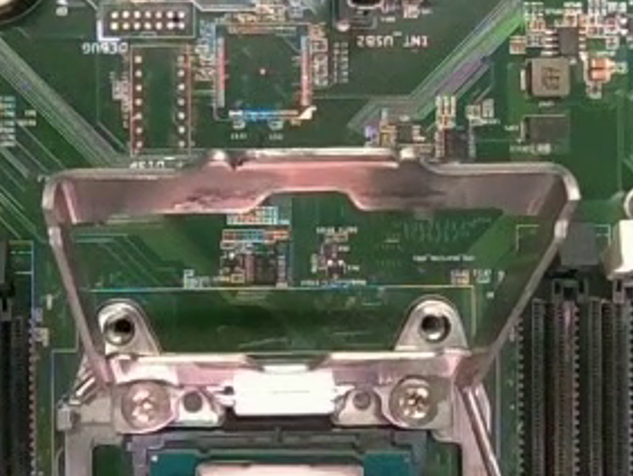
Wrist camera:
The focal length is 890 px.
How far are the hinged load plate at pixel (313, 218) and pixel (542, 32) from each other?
54mm.
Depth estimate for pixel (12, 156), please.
155mm.
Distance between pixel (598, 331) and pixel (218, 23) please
87mm.
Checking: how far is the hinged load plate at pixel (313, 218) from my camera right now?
162mm.
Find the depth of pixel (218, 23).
158mm.
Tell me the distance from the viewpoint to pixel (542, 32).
165mm.
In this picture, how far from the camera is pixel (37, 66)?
155mm.
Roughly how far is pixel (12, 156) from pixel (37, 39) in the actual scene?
22mm.
